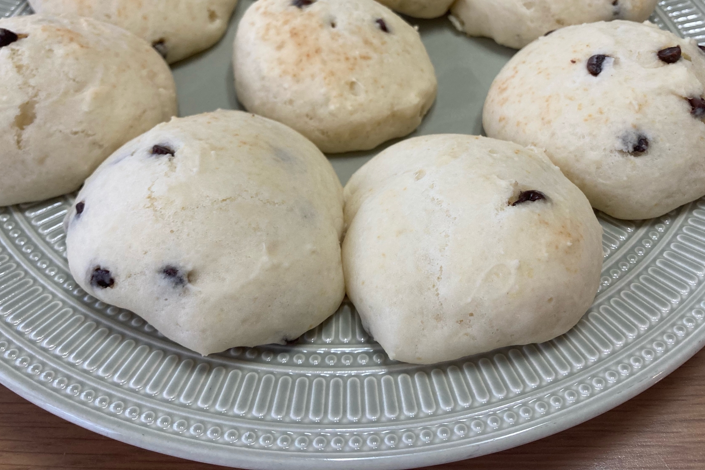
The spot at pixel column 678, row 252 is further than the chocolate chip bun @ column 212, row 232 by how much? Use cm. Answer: 3.4 cm.
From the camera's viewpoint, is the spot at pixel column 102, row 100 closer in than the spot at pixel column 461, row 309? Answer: No.
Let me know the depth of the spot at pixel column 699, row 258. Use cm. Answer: 24.5 cm.
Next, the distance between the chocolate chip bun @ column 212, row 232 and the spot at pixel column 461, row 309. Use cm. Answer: 7.5 cm.
